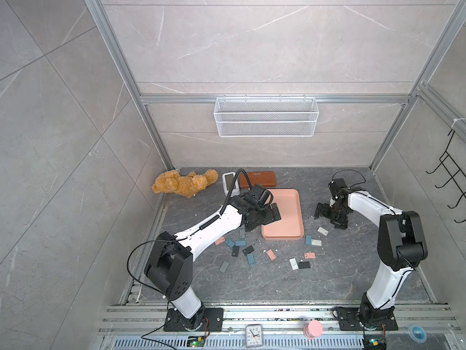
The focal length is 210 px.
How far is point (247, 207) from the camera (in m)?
0.608
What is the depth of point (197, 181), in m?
0.967
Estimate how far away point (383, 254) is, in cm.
54.3
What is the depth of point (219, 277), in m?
0.851
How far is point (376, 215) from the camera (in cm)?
58.0
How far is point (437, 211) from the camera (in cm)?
84.2
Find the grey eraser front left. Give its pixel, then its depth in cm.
(224, 266), 87.4 cm
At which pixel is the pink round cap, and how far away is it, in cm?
(314, 328), 65.5 cm
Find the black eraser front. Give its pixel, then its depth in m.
(301, 264), 0.887 m
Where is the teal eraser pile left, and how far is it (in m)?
(228, 242), 0.933 m
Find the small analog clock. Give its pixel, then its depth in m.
(254, 334), 0.709 m
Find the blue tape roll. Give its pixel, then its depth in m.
(417, 333), 0.734 m
